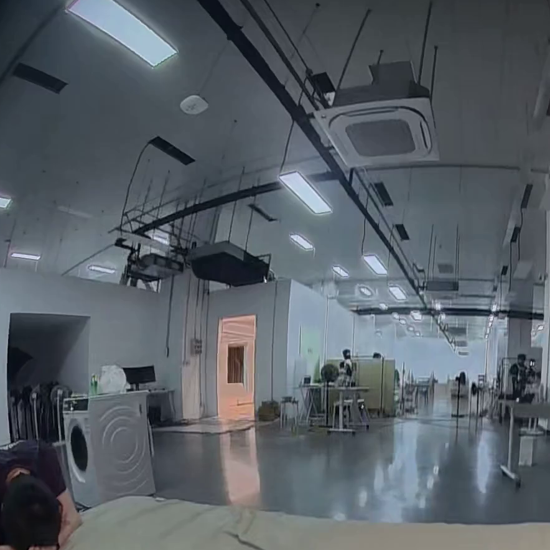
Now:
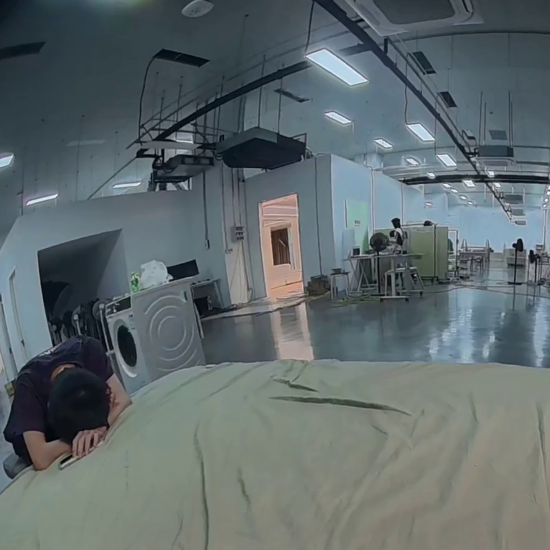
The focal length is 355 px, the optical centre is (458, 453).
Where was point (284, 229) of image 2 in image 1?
[240, 347]
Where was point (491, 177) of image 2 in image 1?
[437, 310]
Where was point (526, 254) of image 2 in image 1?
[468, 386]
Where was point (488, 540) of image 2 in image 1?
out of view
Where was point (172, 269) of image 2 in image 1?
[130, 372]
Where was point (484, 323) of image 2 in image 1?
[428, 459]
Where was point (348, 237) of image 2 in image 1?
[300, 366]
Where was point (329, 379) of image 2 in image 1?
[277, 536]
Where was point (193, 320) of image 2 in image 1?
[146, 435]
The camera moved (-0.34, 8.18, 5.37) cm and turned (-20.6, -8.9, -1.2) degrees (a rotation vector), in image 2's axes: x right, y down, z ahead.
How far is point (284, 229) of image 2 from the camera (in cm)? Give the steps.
Same point in image 1: (240, 347)
Lens distortion: too large to triangulate
Estimated depth ≈ 602.3 cm
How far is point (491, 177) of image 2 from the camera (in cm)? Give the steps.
Same point in image 1: (437, 310)
Lens distortion: too large to triangulate
Estimated depth ≈ 549.0 cm
